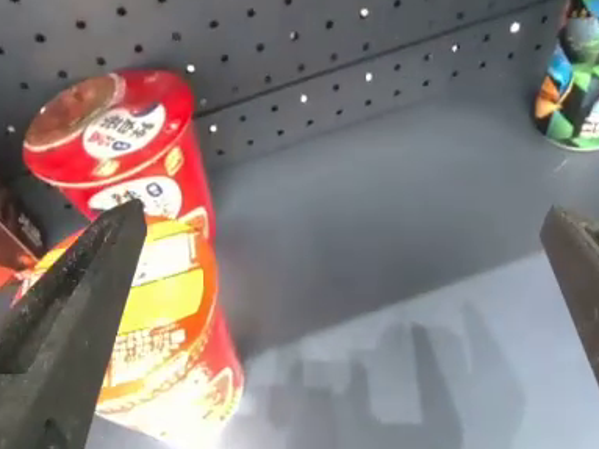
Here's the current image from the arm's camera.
### How far is the surface at (86, 39) from the surface at (523, 10)?
Options: 6.2 inches | 12.5 inches
12.5 inches

### how far away is the surface at (571, 150) from the camera in this shot
Options: 14.7 inches | 30.4 inches
14.7 inches

### Estimate, in the real 3D scene, the distance from the surface at (571, 150) to the surface at (377, 280).
Options: 2.5 inches | 7.0 inches | 11.9 inches | 4.2 inches
7.0 inches

